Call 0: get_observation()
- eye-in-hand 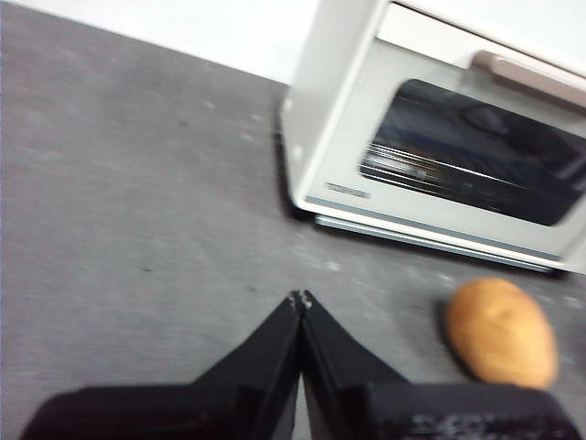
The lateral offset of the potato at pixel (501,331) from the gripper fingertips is 13.8 cm to the right.
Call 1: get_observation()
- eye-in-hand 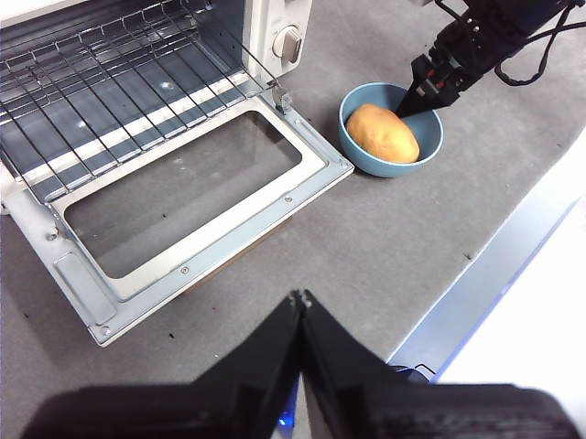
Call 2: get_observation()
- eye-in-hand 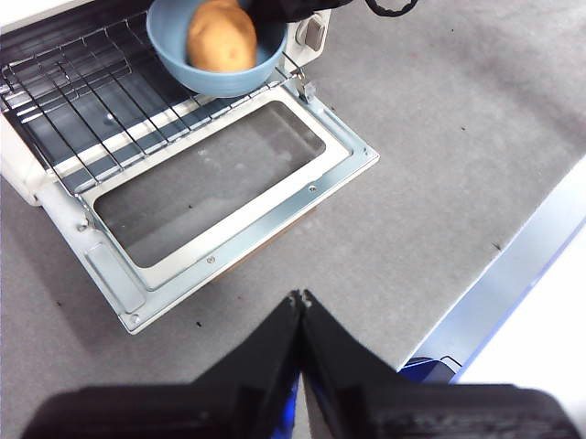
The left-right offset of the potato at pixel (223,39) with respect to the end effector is 6.5 cm to the left.
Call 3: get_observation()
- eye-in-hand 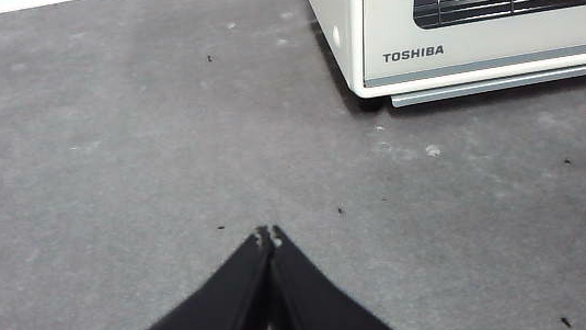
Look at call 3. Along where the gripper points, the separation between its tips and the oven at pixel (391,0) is 22.3 cm.
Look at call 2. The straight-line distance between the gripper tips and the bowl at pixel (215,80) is 27.2 cm.
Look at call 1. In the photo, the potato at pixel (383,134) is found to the right of the gripper.
